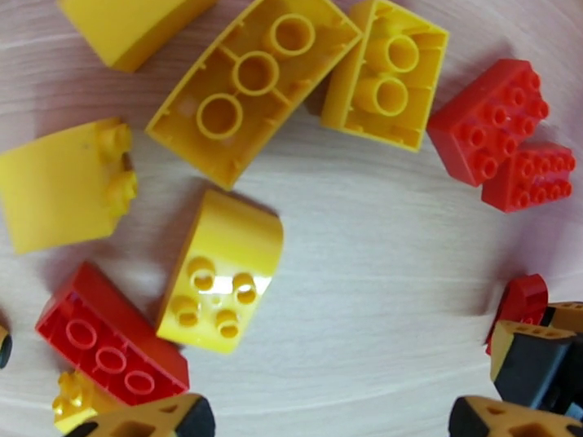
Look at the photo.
Looking through the gripper camera, what's the vertical distance between the gripper's aim line and the big yellow lego at [68, 183]? Give it in centimetres. Reply in plain English.
=> A correction of 6.8 centimetres up.
Do we move right or left to line up with the big yellow lego at [68, 183]? Reply in plain English.
=> left
Quick one: lateral offset from the jaws to the red lego at [89, 322]? Give it in centimetres. Reply in plain English.
=> Something like 8.7 centimetres to the left.
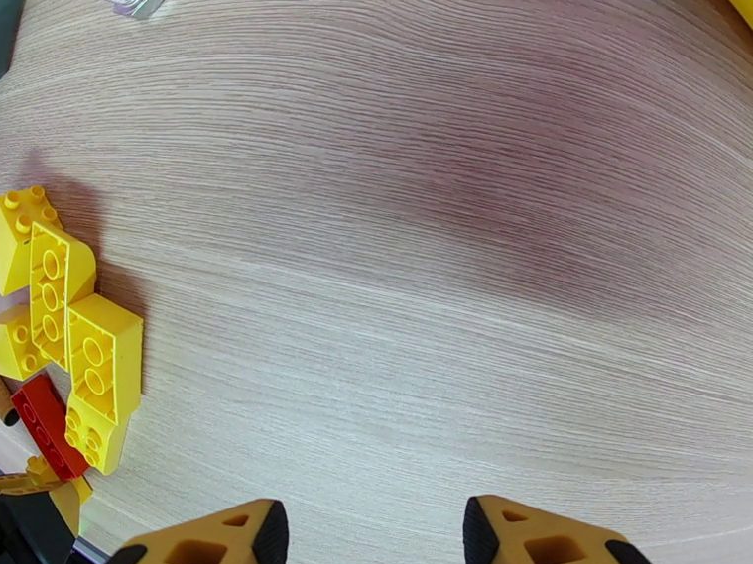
Do we move right or left to line up with the red lego at [38, 403]? Reply in plain English.
=> left
